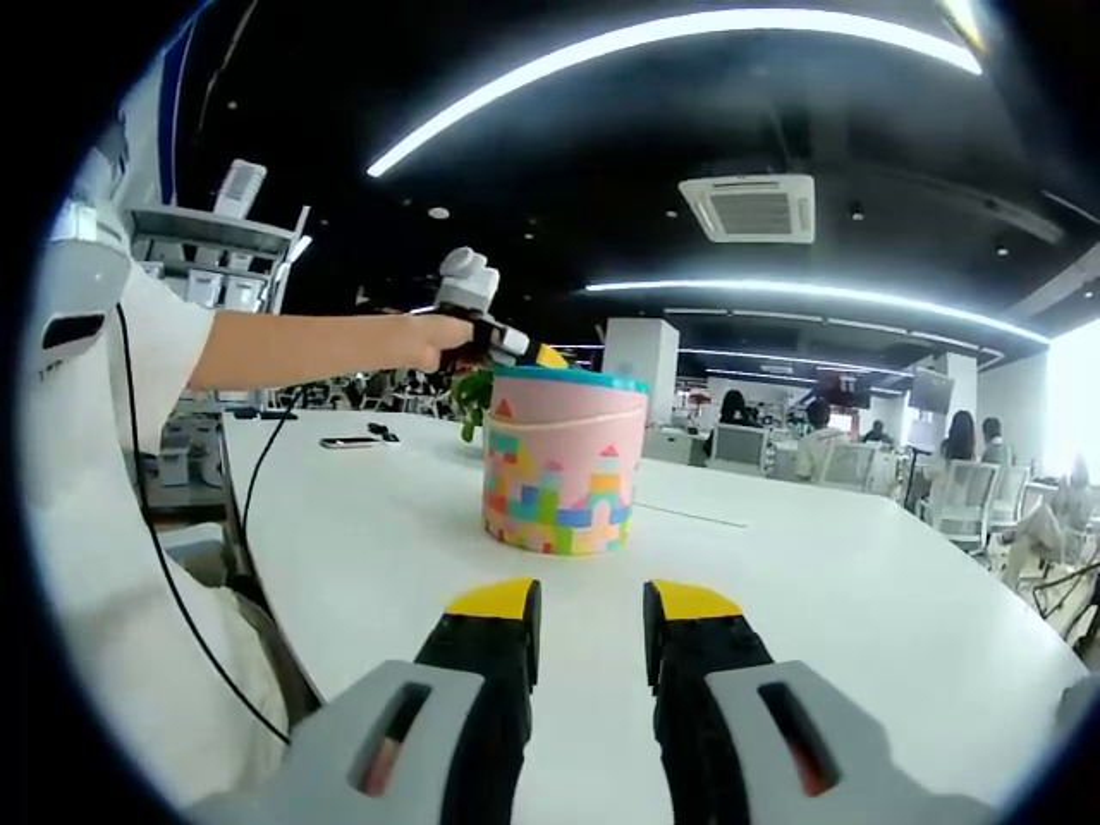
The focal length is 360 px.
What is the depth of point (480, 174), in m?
2.434
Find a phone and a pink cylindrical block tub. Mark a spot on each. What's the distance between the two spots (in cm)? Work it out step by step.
Phone: pixel (353, 442), depth: about 79.8 cm
Pink cylindrical block tub: pixel (562, 428), depth: about 37.4 cm
Offset in the image plane: about 56.2 cm
Depth offset = 79.8 - 37.4 = 42.4 cm
Total distance = sqrt(offset in the image plane^2 + depth offset^2) = sqrt(56.2^2 + 42.4^2) = 70.4 cm
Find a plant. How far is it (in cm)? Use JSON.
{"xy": [471, 394], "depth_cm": 86.5}
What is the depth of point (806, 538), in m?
0.469
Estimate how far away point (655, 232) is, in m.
3.118
